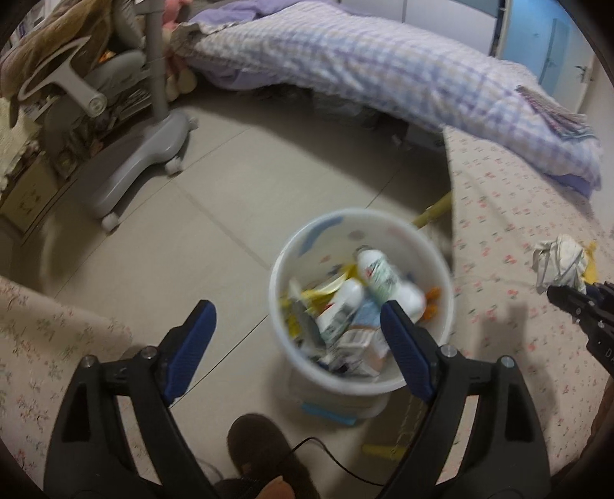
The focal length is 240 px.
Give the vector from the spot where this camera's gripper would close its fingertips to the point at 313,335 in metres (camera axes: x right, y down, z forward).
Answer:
(0.015, 0.056, 0.085)

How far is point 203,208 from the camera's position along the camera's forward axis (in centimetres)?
66.0

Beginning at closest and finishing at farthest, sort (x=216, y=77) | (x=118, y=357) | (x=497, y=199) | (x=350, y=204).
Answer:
(x=497, y=199) → (x=118, y=357) → (x=350, y=204) → (x=216, y=77)

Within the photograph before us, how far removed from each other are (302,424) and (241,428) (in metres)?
0.124

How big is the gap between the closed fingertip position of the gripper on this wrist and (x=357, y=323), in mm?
126

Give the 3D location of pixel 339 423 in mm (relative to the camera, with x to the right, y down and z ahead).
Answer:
(84, 367, 368)

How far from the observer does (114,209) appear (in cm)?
68.0

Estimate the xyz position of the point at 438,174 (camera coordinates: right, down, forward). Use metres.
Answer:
(0.505, -0.239, 0.716)

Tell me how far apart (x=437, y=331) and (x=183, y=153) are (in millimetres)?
961

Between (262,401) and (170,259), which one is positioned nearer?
(262,401)

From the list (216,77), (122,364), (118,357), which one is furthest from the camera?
(216,77)

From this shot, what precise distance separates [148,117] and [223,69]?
0.544 metres

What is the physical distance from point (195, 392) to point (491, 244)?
59.0 cm

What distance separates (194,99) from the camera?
109.5 cm

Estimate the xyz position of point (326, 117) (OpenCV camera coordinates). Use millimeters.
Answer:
(115, -506, 864)

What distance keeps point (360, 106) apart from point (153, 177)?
83.2 centimetres

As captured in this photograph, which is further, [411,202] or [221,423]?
[411,202]

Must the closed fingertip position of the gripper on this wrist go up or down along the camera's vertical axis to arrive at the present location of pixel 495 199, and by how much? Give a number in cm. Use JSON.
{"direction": "up", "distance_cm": 9.5}

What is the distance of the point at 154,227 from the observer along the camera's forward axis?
2.071 feet

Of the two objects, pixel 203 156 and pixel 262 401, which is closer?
pixel 262 401

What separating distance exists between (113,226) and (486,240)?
93.5 centimetres

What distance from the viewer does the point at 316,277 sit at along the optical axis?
0.326 m

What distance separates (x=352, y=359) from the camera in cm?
20.7

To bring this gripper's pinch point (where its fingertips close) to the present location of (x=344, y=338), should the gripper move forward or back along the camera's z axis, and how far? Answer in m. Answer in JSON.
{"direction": "forward", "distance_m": 0.088}

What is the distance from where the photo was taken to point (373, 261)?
0.258m

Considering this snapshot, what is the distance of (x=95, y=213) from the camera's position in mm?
587

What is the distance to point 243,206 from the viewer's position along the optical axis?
65.7 cm
